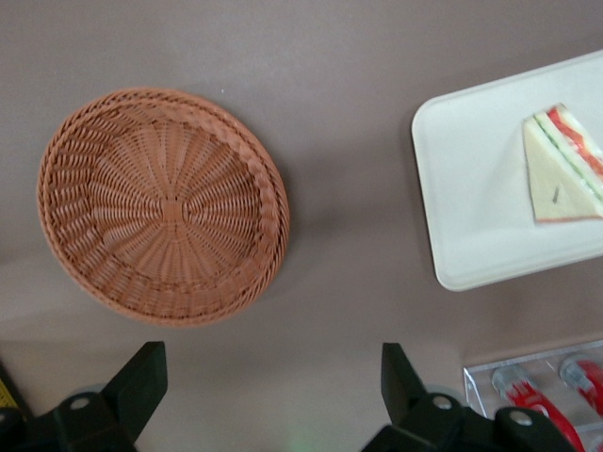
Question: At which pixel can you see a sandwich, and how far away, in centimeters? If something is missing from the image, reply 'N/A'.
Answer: <563, 164>, 41.1 centimeters

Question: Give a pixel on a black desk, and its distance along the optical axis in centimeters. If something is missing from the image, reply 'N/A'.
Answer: N/A

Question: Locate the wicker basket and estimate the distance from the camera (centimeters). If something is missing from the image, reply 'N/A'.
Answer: <165, 201>, 45.9 centimeters

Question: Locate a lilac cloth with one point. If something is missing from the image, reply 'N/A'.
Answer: N/A

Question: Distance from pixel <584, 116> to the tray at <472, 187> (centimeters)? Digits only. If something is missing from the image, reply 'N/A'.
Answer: 15.5

